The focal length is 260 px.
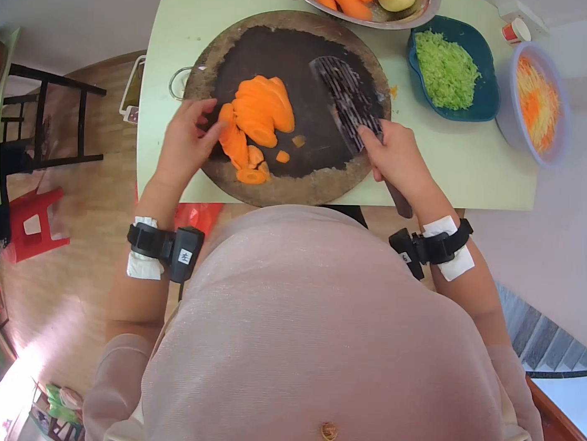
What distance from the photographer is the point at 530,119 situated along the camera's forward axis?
1.159 ft

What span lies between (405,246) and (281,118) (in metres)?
0.25

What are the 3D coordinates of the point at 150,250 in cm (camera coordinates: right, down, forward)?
(-17.0, 3.6, 27.0)

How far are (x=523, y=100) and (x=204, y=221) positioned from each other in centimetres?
113.8

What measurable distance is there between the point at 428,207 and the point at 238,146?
0.28m

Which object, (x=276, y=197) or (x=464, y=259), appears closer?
(x=464, y=259)

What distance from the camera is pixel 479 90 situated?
0.38 m

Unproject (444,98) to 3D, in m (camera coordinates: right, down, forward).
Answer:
(0.294, -0.242, 0.401)

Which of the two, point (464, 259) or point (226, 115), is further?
point (226, 115)

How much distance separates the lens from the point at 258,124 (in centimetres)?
35.8

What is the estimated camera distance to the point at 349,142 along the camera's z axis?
38.2cm

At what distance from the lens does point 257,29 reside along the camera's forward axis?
1.086ft

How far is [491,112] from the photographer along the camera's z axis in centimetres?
38.1

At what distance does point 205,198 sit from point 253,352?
0.36 meters

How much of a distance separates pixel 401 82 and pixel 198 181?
0.42 m

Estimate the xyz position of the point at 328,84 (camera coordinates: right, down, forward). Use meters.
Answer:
(0.049, -0.201, 0.339)

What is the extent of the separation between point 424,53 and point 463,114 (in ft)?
0.51

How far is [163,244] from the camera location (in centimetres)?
28.4

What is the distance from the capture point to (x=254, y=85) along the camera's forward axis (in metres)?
0.34

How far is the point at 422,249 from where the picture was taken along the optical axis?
302 mm

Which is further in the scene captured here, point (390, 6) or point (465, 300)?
point (390, 6)
